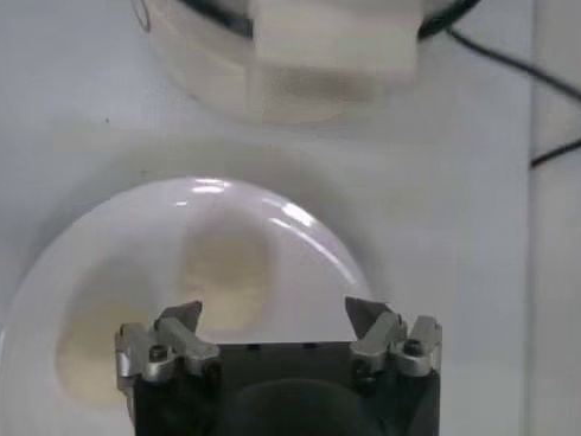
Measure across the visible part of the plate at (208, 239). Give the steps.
Physical span ≈ 28.1 cm
Edge pixels: (0, 367), (325, 228)
Span in the image = √((325 - 0)² + (367 - 228)²) = 353 px
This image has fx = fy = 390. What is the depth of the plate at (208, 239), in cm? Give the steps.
Depth = focal length × physical span / span in the image = 390 × 28.1 / 353 = 31.0 cm
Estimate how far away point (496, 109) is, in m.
0.415
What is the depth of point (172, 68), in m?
0.352
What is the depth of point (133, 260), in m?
0.332
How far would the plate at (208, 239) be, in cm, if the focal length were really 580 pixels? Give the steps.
Depth = focal length × physical span / span in the image = 580 × 28.1 / 353 = 46.2 cm
